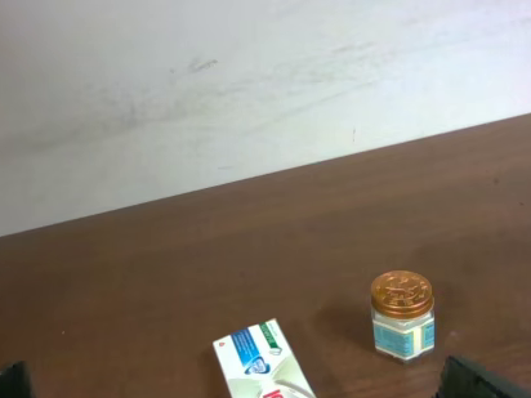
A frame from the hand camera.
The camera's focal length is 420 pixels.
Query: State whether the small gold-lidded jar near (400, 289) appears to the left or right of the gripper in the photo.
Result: right
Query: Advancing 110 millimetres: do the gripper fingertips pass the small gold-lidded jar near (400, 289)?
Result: no
